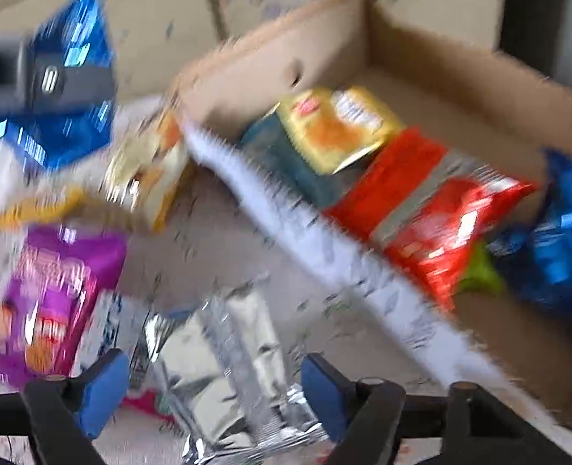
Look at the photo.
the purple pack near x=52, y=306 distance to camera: 21cm.
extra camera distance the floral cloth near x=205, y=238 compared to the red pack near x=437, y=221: 8cm.
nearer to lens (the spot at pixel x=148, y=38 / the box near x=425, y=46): The box near x=425, y=46.
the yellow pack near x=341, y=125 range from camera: 24cm.
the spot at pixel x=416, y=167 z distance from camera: 21cm.
